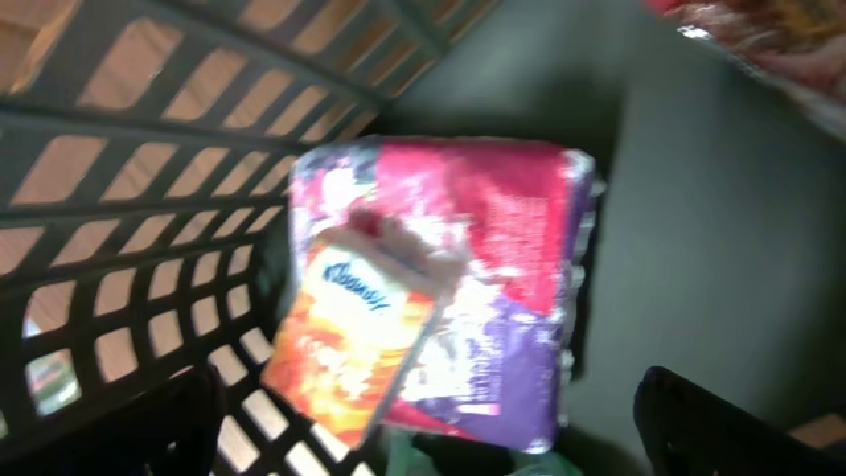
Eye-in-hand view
When the wrist drifts left in the image from above the orange Kleenex packet at <352, 336>, is it going away from or toward the red-and-purple pack?
=> Away from
Rotate the picture so its right edge becomes the top. Is the orange Kleenex packet at <352, 336> now above or below the red-and-purple pack?
=> Below
If you slide a card upward over the picture from the bottom, which of the red-and-purple pack or the orange Kleenex packet at <352, 336> disappears sooner?
=> The orange Kleenex packet
If this image were a map with north pointing up, which of the red-and-purple pack or the orange Kleenex packet at <352, 336> would lie further north?
=> The red-and-purple pack
